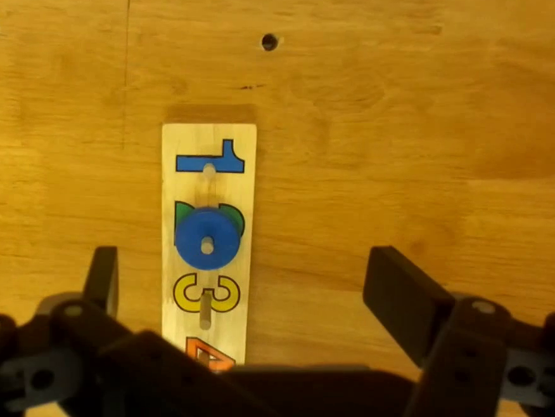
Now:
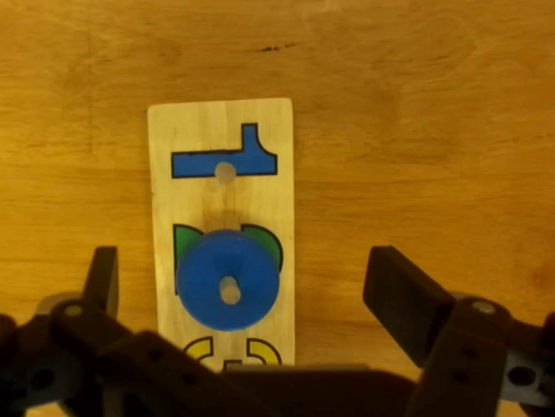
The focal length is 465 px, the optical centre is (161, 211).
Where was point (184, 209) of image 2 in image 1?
[182, 192]
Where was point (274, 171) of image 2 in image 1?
[242, 171]
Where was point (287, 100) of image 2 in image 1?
[254, 125]
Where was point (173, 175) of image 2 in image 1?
[176, 169]
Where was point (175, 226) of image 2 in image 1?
[176, 202]
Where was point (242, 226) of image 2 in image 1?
[219, 204]
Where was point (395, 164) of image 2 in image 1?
[325, 169]
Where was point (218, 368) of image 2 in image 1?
[199, 293]
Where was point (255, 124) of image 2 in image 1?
[231, 140]
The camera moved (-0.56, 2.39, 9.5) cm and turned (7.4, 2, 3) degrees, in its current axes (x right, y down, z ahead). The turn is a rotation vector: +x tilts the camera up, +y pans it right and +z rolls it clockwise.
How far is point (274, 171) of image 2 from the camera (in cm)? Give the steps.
In image 1: (242, 171)
Lens distortion: small
Without the rotation = (242, 171) rotated by (-7.4, -2, -3) degrees = (225, 227)
Parallax in y = 227 - 171 = 56 px
Pixels from centre = 227 - 211 = 16 px
Depth = (focal length · move down - pixels from centre · move ahead) / parallax = (465 · 2.39 - 16 · 9.5) / 56 = (1111.35 - 152) / 56 = 959.35 / 56 = 17.1 cm
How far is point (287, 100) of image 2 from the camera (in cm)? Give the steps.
In image 1: (254, 125)
Lens distortion: small
Without the rotation = (254, 125) rotated by (-7.4, -2, -3) degrees = (233, 182)
Parallax in y = 182 - 100 = 82 px
Pixels from centre = 182 - 211 = -29 px
Depth = (focal length · move down - pixels from centre · move ahead) / parallax = (465 · 2.39 - (-29) · 9.5) / 82 = (1111.35 - (-275.5)) / 82 = 1386.85 / 82 = 16.9 cm
